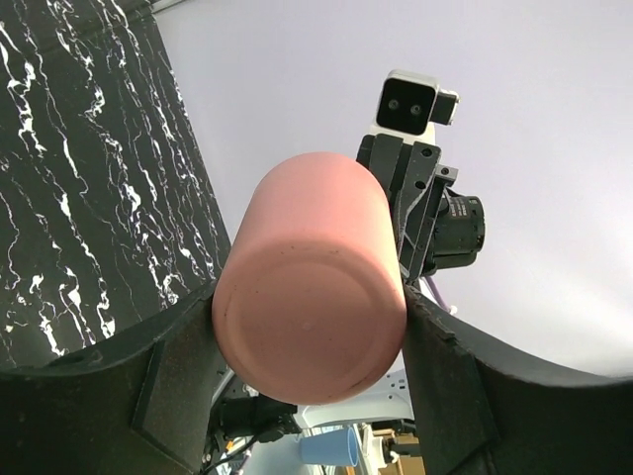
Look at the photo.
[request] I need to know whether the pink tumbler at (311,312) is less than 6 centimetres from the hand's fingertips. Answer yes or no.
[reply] yes
